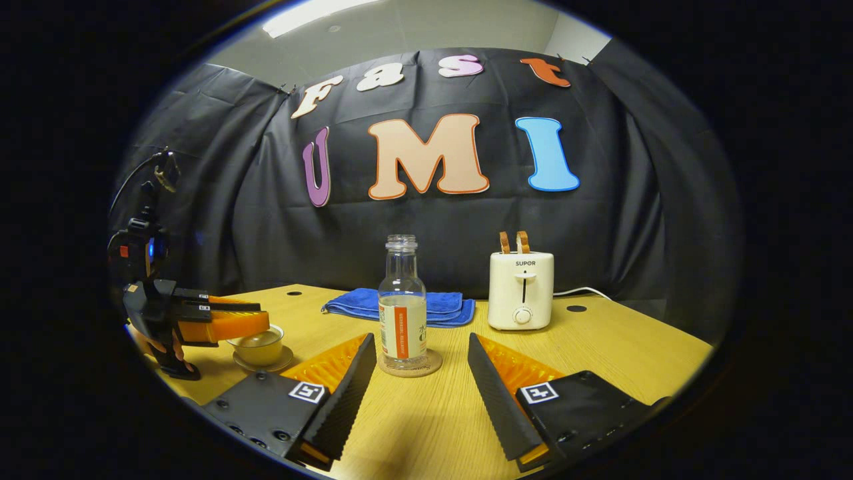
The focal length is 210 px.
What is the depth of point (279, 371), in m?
0.169
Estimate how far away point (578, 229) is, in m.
0.476
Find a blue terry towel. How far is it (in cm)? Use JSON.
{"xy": [356, 304], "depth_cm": 48.4}
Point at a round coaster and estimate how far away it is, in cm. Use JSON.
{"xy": [434, 357], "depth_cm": 26.4}
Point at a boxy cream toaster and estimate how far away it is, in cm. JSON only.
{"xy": [520, 271], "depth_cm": 33.0}
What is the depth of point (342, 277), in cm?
68.5
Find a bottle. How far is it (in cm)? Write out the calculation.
Location: (401, 289)
Endpoints: (378, 303), (425, 301)
Apparent size = √((425 - 378)² + (303 - 301)²) = 47 px
Actual size ≈ 5.2 cm
Distance = focal length · actual size / apparent size = 210 · 5.2 / 47 = 23.2 cm
